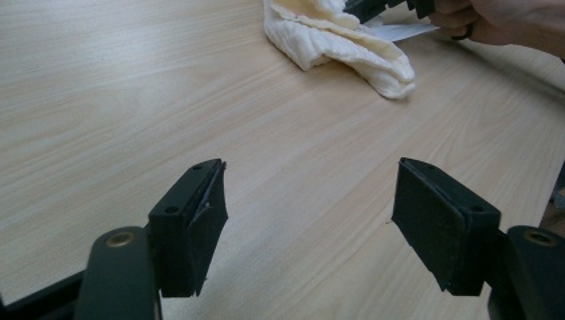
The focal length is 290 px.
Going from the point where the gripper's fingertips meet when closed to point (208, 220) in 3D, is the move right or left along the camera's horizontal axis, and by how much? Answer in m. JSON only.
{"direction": "left", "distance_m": 0.031}

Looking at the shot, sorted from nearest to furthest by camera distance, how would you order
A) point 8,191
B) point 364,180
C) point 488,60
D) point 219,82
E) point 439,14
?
point 8,191 → point 364,180 → point 219,82 → point 439,14 → point 488,60

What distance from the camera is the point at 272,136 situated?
0.662 ft

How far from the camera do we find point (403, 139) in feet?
0.75

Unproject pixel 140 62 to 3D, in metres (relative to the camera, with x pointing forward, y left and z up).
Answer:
(0.216, 0.107, 0.074)

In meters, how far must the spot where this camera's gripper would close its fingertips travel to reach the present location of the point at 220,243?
0.07

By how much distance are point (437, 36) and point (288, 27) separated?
8.57 inches

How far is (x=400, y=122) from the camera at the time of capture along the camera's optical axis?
0.24 m

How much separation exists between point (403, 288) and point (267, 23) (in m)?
0.24

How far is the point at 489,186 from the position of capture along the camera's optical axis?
0.22 metres

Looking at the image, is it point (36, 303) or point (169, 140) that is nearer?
point (36, 303)

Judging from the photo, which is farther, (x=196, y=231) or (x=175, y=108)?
(x=175, y=108)

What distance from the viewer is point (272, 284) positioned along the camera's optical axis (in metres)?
0.15

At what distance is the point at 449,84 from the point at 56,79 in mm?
339

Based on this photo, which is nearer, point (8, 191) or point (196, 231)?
point (196, 231)

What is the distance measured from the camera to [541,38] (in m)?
0.30

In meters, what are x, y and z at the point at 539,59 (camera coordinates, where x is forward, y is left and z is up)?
(0.387, -0.345, 0.136)

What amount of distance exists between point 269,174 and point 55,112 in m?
0.14

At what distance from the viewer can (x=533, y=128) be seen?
28.1 cm

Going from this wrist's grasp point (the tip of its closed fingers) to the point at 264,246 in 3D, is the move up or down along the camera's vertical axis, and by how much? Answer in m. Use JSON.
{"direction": "down", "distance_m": 0.039}

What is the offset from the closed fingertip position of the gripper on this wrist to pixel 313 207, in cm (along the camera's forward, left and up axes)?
(6.3, -0.9, -2.1)

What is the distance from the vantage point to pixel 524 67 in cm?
36.2

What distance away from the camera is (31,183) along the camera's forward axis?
14.8cm

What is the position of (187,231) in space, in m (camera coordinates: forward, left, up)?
(0.069, 0.023, -0.017)

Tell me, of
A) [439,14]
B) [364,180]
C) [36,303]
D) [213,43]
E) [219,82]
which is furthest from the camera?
[439,14]

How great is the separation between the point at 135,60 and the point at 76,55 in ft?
0.13

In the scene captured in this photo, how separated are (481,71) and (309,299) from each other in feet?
1.08
